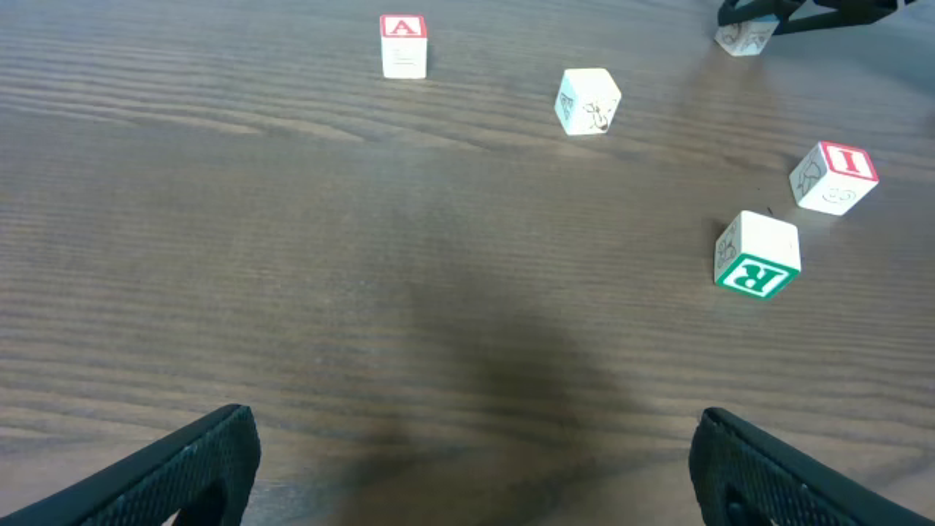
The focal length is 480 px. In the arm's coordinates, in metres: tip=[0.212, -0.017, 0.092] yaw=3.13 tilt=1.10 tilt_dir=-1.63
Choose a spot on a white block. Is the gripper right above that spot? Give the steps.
White block: at (589, 94)
Where the gripper would land: (438, 516)
Gap right in the image ≈ 0.080 m
Gap up in the image ≈ 0.233 m
Image right, in the arm's axes = (cos(yaw), sin(yaw)) = (cos(3.13), sin(3.13)) = (-1.000, 0.012)
Image up, in the arm's axes = (-sin(yaw), cos(yaw)) = (-0.012, -1.000)
Move = gap right × image right + gap up × image up = 0.080 × (-1.000, 0.012) + 0.233 × (-0.012, -1.000) = (-0.083, -0.232) m
New position = tip + move = (0.212, -0.017) + (-0.083, -0.232) = (0.129, -0.249) m
Length of the move = √((-0.083)² + (-0.232)²) = 0.246 m
Lined up (within 0.02 m)? 0.246 ≥ 0.02, so no
